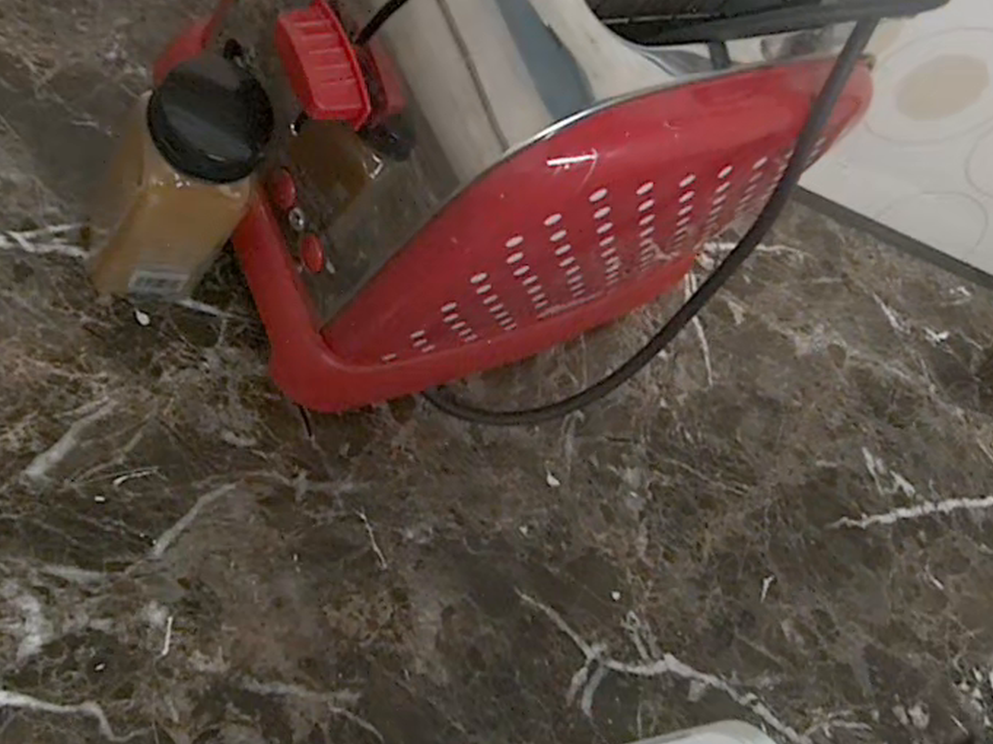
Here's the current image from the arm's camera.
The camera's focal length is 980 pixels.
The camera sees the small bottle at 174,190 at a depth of three hundred forty-two millimetres.
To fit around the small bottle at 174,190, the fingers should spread fifty millimetres.
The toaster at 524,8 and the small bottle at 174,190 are one hundred thirty-four millimetres apart.
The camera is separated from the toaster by three hundred twenty-one millimetres.
